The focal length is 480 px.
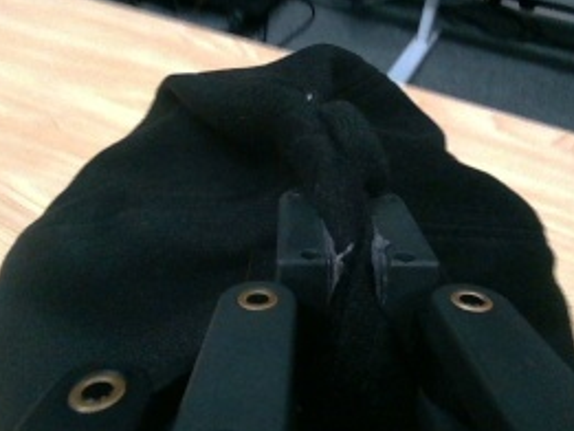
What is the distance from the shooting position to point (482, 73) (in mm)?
1483

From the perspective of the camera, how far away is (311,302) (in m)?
0.08

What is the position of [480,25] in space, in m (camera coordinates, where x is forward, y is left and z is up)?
(1.683, -0.693, 0.681)

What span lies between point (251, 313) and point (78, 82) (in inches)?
16.76

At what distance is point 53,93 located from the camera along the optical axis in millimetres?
418

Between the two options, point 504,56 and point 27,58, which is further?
point 504,56

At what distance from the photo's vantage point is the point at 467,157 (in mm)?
368

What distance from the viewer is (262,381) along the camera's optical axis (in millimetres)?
58

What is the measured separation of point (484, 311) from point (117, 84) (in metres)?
0.43

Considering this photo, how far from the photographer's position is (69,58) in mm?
457

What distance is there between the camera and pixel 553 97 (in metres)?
1.41

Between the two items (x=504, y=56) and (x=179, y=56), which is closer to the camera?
(x=179, y=56)

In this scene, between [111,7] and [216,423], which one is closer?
[216,423]

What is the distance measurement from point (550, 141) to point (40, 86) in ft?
1.44

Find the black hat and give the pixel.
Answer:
[265,148]

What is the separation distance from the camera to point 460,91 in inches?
55.45

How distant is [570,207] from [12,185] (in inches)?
15.62

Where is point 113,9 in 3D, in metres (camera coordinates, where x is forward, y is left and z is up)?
(0.524, 0.193, 0.229)
